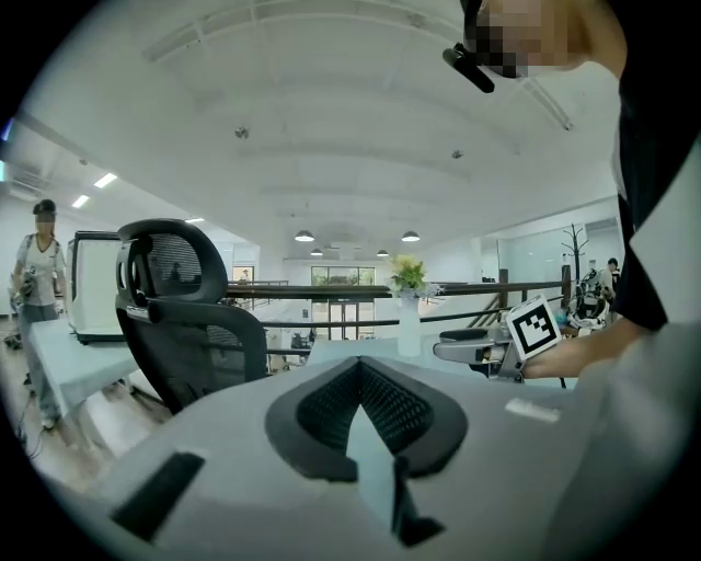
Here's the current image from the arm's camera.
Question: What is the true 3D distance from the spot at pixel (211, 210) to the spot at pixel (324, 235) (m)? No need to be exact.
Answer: About 4.0 m.

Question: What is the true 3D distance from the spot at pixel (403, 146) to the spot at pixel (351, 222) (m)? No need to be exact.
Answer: About 3.1 m.

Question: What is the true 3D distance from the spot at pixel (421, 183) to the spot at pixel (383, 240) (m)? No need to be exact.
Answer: About 3.0 m.

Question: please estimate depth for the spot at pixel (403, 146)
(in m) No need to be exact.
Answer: About 2.6 m.

